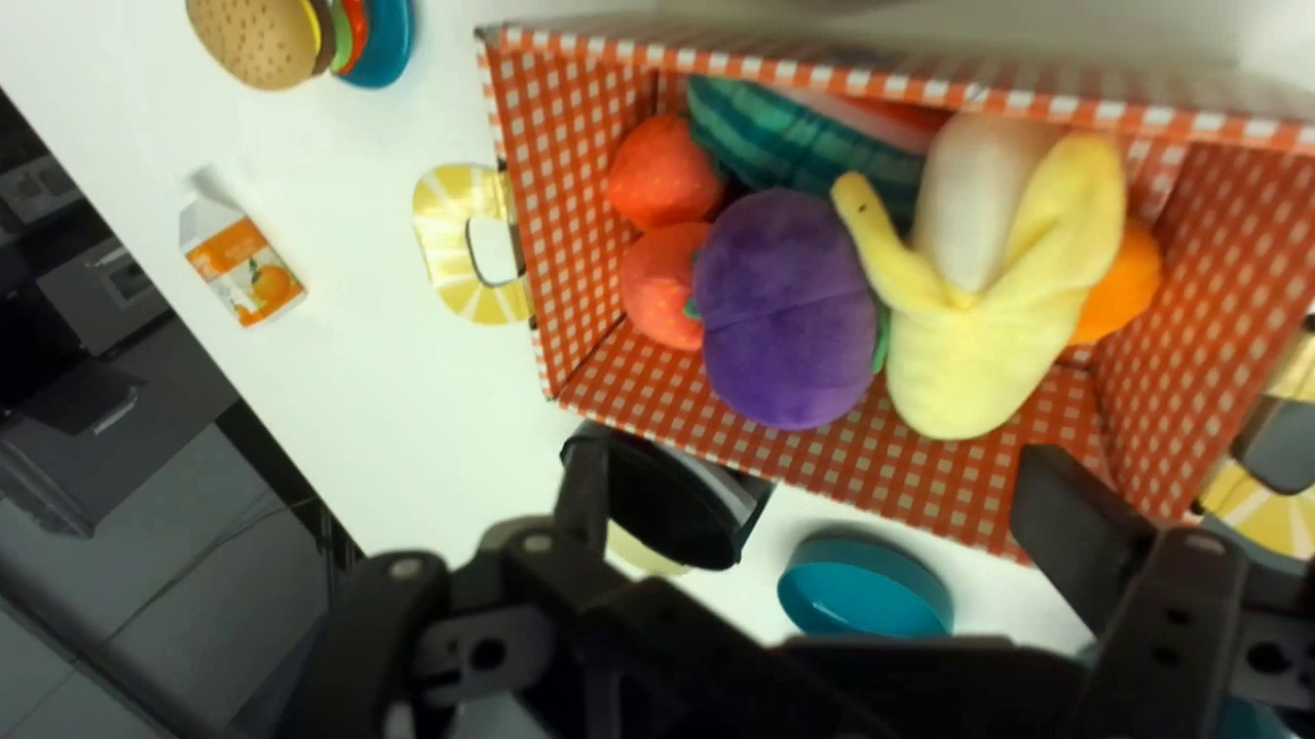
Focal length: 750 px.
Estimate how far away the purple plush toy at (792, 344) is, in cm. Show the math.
Real size ≈ 8.6 cm
Edge pixels: (762, 190), (810, 429)
Size in pixels = √((810 - 762)² + (429 - 190)²) = 244 px
Distance from the camera = focal length × real size / size in pixels = 750 × 8.6 / 244 = 26.4 cm
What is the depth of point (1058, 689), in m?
0.087
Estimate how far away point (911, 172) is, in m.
0.261
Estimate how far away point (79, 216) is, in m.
2.100
